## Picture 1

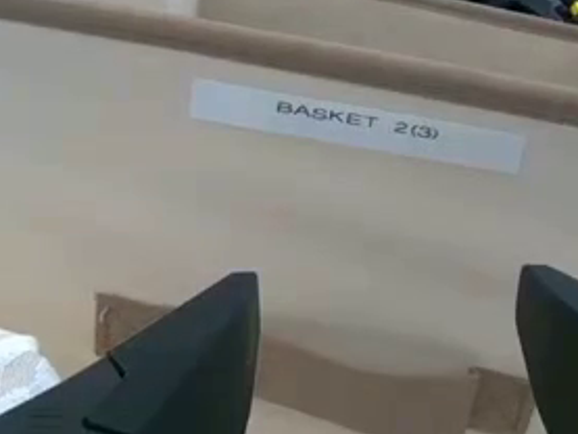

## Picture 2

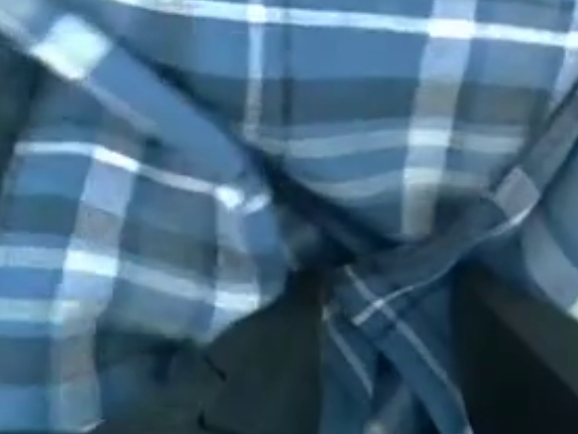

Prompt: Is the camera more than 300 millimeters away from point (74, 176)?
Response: no

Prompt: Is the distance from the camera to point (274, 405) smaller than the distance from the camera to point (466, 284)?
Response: yes

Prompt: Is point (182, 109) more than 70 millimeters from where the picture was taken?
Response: yes

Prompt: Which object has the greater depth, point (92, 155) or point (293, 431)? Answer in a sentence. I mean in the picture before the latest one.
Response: Comparing point (92, 155) with point (293, 431), the object at greater depth is point (293, 431).

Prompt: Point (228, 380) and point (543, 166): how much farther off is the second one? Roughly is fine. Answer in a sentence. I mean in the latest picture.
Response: Seen from the camera, point (543, 166) lies further off than point (228, 380) by about 33 millimeters.

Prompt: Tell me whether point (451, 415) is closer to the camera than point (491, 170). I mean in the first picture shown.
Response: no

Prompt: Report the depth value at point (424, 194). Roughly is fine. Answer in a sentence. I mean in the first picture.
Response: The distance between the lens and point (424, 194) is 201 millimeters.

